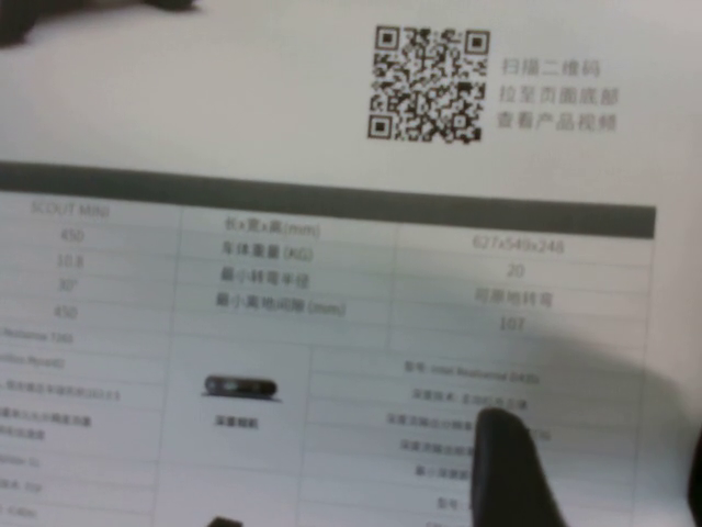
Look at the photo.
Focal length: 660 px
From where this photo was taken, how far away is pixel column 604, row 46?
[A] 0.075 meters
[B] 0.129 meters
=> B
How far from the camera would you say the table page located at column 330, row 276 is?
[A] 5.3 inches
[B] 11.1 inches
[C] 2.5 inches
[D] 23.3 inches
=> A
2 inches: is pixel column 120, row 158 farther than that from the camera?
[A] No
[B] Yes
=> B
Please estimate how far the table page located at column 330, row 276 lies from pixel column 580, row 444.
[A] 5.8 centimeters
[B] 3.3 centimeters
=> A
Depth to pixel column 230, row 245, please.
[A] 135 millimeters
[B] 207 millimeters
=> A
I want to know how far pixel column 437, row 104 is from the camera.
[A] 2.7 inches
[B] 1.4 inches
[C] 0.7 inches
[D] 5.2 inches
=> D
